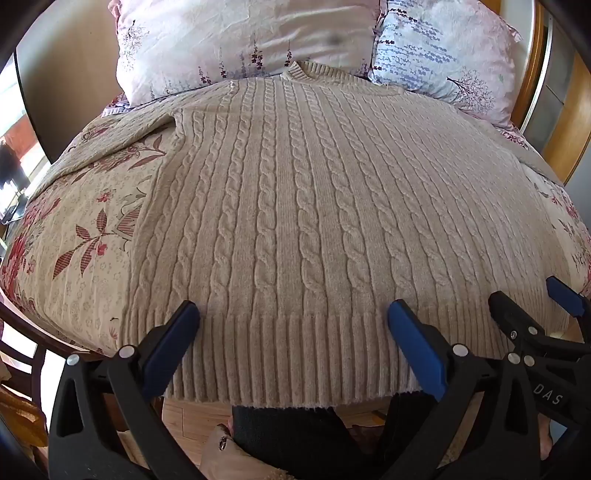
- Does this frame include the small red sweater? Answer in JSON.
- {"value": false}
